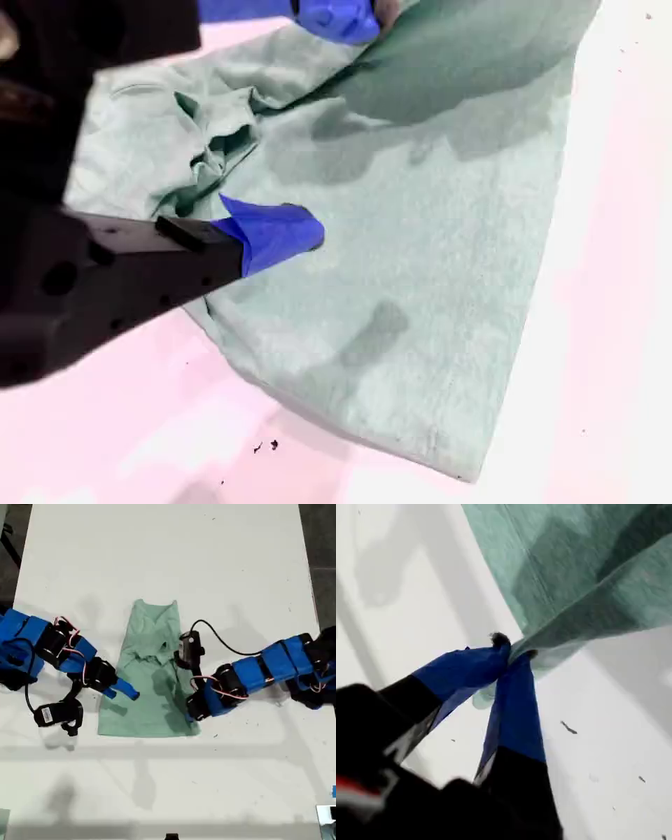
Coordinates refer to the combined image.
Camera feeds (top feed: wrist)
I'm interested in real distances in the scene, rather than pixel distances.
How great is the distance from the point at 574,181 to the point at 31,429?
24.7 centimetres

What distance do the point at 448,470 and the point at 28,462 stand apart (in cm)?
16.8

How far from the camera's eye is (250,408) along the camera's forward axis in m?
0.17

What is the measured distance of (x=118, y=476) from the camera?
17.3 centimetres

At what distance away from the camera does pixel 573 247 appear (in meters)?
0.17

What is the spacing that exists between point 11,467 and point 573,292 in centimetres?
23.1

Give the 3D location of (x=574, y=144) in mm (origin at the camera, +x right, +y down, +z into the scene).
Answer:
(86, -44, 184)

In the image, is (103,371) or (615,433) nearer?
(615,433)

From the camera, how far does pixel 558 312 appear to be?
158mm

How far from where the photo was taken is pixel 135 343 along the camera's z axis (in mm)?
197

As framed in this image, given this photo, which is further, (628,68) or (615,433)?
(628,68)

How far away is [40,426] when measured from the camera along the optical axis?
0.19m

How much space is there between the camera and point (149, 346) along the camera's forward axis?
19.5 cm

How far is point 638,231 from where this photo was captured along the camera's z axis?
0.539 ft

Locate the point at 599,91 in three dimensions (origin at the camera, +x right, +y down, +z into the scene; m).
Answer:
(0.100, -0.070, 0.193)
